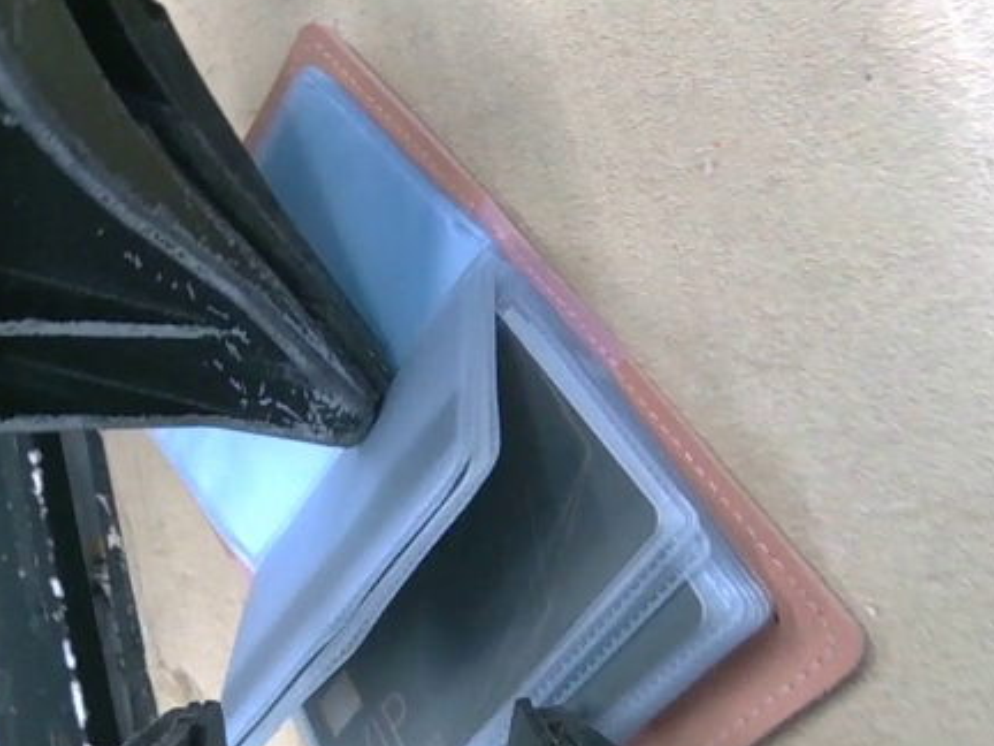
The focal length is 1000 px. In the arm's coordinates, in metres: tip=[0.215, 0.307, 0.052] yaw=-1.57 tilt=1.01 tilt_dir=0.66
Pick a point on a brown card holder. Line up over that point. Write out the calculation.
Brown card holder: pixel (799, 657)
Going straight down, the gripper lands at: (494, 656)
Offset right in the picture ≈ 0.047 m
Offset up in the picture ≈ 0.005 m
Picture right, in the arm's axes = (cos(yaw), sin(yaw)) = (cos(-1.57), sin(-1.57)) = (0.001, -1.000)
Picture up, in the arm's axes = (-sin(yaw), cos(yaw)) = (1.000, 0.001)
Move = offset right × picture right + offset up × picture up = 0.047 × (0.001, -1.000) + 0.005 × (1.000, 0.001) = (0.005, -0.047) m
Target = tip + move = (0.215, 0.307) + (0.005, -0.047) = (0.220, 0.260) m
Length of the move = √(0.005² + (-0.047)²) = 0.047 m
Lined up already (within 0.02 m)? 0.047 ≥ 0.02, so no
